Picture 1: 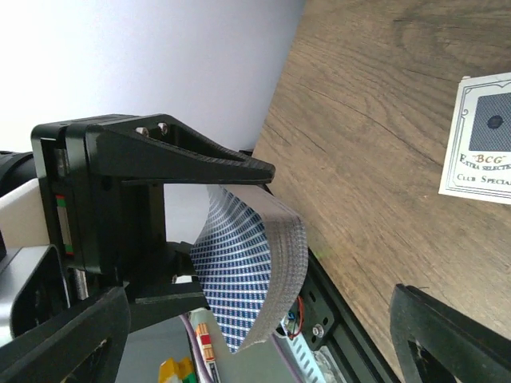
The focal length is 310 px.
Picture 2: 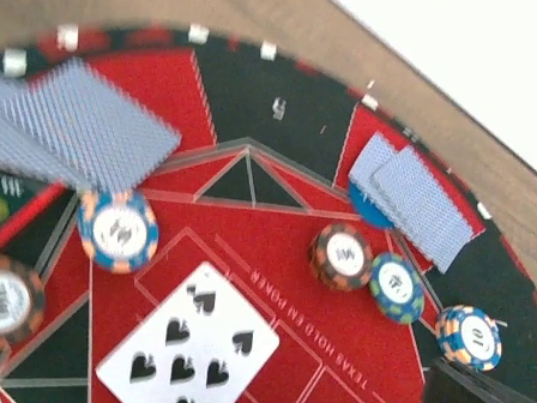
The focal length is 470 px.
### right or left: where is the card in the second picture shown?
left

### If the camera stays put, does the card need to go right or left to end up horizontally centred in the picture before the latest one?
left

